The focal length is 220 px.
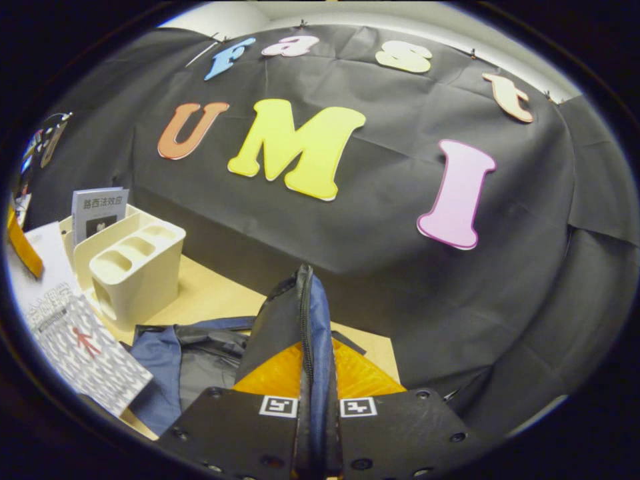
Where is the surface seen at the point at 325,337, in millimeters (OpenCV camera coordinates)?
(4, 65, 117)

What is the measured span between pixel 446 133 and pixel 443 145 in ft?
0.20

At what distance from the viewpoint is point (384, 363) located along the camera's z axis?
459mm

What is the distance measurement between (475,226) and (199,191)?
798 millimetres

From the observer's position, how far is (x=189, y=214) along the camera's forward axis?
638 mm

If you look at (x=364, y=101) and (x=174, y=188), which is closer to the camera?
(x=364, y=101)

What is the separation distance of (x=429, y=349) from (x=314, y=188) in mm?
596

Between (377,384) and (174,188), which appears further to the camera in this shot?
(174,188)

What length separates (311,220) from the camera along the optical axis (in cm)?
55.4

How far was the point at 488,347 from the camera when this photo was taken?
1.363 ft

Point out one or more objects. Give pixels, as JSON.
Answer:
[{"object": "leaning book", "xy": [98, 210]}, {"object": "bookshelf", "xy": [128, 267]}]

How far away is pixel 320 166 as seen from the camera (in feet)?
1.77

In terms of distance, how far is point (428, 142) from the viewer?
471mm

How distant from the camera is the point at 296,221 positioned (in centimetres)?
56.2

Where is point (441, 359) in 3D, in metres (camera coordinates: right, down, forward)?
(0.359, 0.383, 0.473)

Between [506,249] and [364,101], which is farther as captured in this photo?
[364,101]

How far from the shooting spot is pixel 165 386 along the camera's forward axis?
0.614ft

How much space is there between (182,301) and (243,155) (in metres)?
0.50
